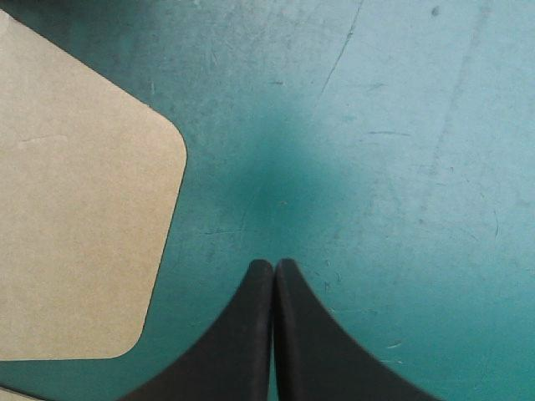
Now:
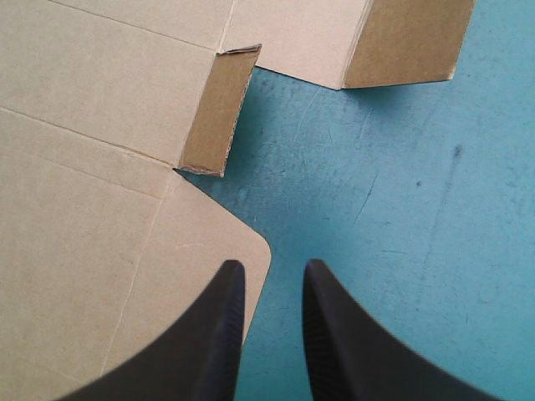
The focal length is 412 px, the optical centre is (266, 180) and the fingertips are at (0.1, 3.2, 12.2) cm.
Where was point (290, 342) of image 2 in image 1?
[225, 281]
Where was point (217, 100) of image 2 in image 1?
out of view
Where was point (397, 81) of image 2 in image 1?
out of view
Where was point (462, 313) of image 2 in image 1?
[490, 222]
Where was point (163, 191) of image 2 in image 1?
out of view
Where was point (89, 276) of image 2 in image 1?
out of view
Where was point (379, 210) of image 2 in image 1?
[367, 64]
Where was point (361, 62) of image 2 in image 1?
out of view
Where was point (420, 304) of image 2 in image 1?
[426, 213]
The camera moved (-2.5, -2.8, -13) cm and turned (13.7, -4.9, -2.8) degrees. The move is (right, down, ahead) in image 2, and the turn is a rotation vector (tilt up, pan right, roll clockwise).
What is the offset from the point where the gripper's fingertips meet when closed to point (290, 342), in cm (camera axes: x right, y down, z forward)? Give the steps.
Match in image 1: (225, 281)
Lens distortion: small
With the camera's turn undone = (225, 281) rotated by (-13.7, 4.9, 2.8) degrees = (250, 392)
Shift in y = 392 - 342 = 50 px
Pixels from centre = 392 - 180 = 212 px
Depth = (focal length * move down - pixels from centre * move ahead) / shift = (412 * (-2.8) - 212 * (-13)) / 50 = (-1153.6 - (-2756)) / 50 = 1602.4 / 50 = 32.0 cm
Right of the camera = (x - centre x) * depth / focal length = (290 - 266) * 32.0 / 412 = 1.9 cm
Down from the camera = (y - centre y) * depth / focal length = (342 - 180) * 32.0 / 412 = 12.6 cm
From the fingertips = (right, down, depth) - fingertips = (1.9, 12.6, 32.0) - (0.1, 3.2, 12.2) = (1.8, 9.4, 19.8) cm
Between the fingers? no
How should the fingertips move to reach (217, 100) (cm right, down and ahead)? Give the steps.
Match in image 1: out of view, so can't triangulate
Depth ≈ 29.8 cm
Right of the camera = (x - centre x) * depth / focal length = (217 - 266) * 29.8 / 412 = -3.5 cm
Down from the camera = (y - centre y) * depth / focal length = (100 - 180) * 29.8 / 412 = -5.8 cm
From the fingertips = (right, down, depth) - fingertips = (-3.5, -5.8, 29.8) - (0.1, 3.2, 12.2) = (-3.6, -9.0, 17.6) cm
Between the fingers? no
